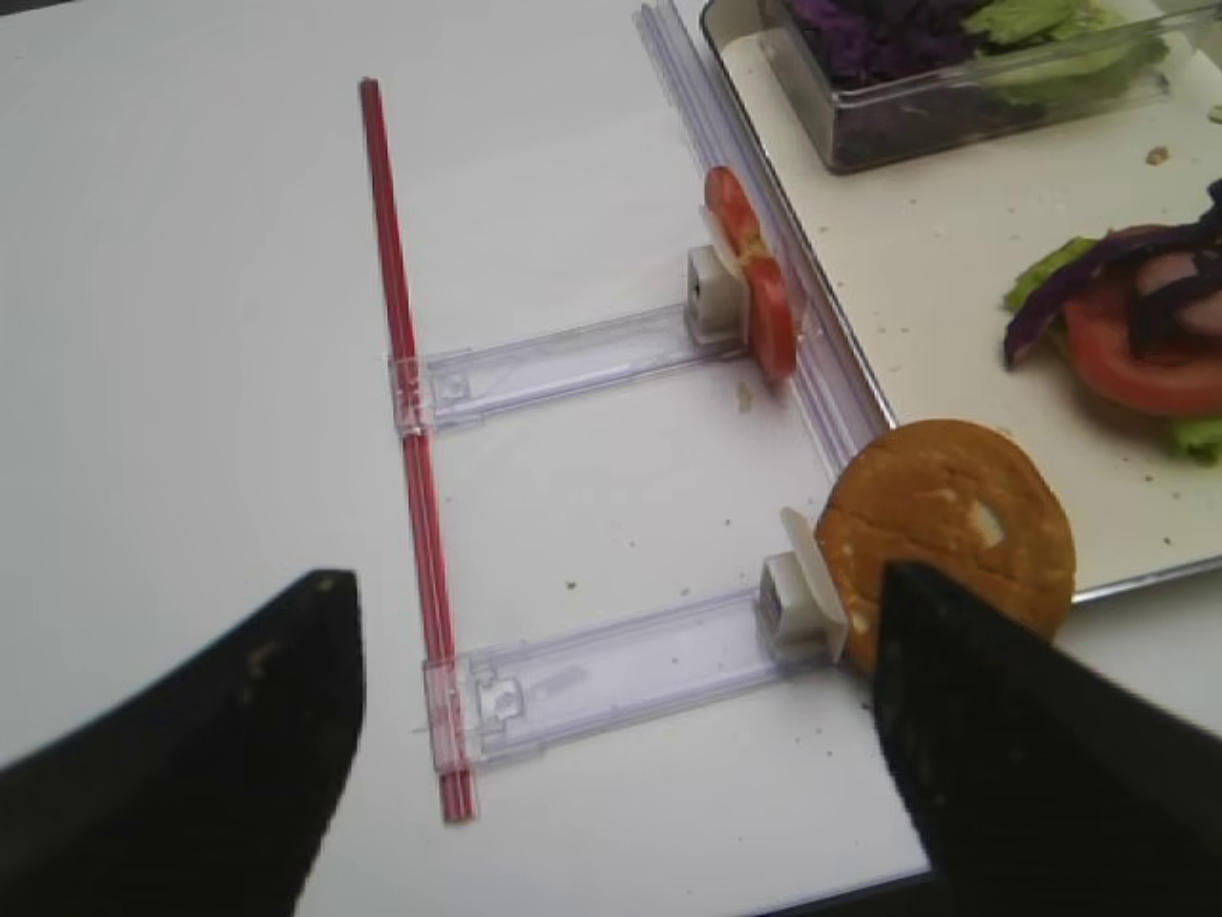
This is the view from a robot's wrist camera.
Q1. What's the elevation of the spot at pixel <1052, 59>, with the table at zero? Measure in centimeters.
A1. roughly 3.7 cm

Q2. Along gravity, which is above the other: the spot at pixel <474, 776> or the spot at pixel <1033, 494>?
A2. the spot at pixel <1033, 494>

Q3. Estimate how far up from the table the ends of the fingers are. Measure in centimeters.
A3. roughly 21.2 cm

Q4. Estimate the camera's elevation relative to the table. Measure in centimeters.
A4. roughly 32.8 cm

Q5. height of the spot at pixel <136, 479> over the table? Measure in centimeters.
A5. roughly 0.0 cm

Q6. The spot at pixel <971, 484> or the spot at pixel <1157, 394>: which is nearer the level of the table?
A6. the spot at pixel <1157, 394>

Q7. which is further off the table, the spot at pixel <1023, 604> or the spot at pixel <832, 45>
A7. the spot at pixel <1023, 604>

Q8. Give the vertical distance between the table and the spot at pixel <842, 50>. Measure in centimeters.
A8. roughly 2.7 cm

